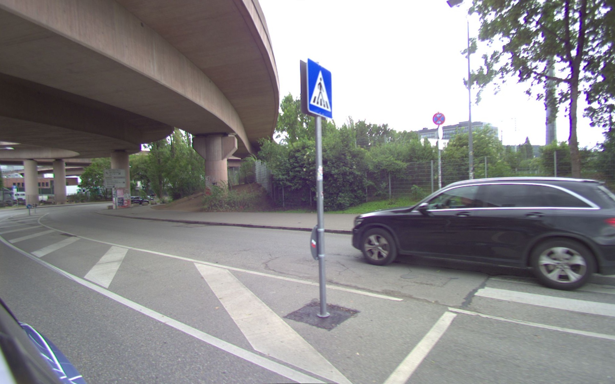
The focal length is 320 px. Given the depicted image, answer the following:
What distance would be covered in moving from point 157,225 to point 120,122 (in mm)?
19384

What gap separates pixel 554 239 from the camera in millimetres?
4531

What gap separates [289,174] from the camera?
835 inches

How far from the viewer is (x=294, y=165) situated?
2073cm

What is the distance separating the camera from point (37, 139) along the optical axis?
2568 centimetres

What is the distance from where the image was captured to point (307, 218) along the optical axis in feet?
52.7

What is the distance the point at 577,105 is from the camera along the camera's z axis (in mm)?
11704

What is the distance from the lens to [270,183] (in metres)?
24.8

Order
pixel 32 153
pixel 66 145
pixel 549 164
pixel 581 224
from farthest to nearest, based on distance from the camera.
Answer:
pixel 32 153 > pixel 66 145 > pixel 549 164 > pixel 581 224

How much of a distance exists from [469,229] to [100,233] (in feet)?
47.3

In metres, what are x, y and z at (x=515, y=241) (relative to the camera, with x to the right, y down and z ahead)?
(3.26, 0.75, 4.90)

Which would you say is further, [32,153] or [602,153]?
[32,153]

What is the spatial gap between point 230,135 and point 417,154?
1719cm

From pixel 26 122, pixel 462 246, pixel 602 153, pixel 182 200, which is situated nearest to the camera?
pixel 462 246

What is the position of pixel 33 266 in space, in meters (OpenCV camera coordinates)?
(-5.97, 1.63, 7.09)

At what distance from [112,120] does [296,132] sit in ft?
135

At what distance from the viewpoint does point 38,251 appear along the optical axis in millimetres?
9079

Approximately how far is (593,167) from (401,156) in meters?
8.57

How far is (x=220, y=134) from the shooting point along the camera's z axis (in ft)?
95.1

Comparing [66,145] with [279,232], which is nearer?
[279,232]

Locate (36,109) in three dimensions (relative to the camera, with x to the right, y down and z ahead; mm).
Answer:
(-16784, -4994, 20101)

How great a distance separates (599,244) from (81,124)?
96.8ft

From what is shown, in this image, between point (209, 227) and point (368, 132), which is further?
point (368, 132)
